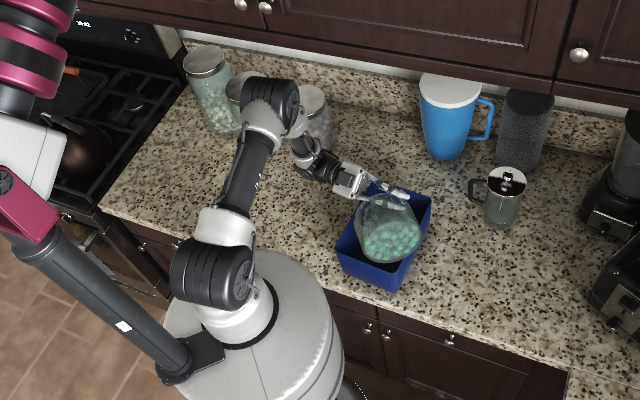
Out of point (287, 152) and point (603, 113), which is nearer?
point (603, 113)

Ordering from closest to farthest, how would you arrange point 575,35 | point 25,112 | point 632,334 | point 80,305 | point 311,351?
1. point 25,112
2. point 575,35
3. point 311,351
4. point 632,334
5. point 80,305

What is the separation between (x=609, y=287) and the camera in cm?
117.3

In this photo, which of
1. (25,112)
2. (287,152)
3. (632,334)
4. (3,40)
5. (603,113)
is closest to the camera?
(3,40)

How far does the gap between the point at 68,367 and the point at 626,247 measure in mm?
2273

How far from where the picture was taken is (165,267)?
207.5 cm

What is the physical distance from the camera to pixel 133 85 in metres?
2.007

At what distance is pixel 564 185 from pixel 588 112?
203 millimetres

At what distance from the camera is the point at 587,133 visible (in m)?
1.465

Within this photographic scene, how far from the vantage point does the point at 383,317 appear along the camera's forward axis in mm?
1526

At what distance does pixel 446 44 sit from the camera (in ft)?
3.368

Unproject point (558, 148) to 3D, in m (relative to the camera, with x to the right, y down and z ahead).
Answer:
(0.689, -0.149, 1.551)

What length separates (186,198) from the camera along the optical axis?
1.663m

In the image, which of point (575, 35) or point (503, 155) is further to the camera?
point (503, 155)

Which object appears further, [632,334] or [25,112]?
[632,334]

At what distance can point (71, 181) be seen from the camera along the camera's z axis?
177.9cm

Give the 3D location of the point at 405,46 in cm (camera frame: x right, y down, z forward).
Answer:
(17.1, -30.6, 107.2)

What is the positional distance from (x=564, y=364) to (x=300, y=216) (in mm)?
771

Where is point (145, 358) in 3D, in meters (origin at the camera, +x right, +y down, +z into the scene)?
(-0.770, 0.699, 2.370)

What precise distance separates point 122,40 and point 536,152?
4.643ft

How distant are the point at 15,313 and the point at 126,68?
1419mm

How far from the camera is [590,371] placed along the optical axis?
3.939 ft

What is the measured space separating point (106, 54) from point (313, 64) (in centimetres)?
86.4
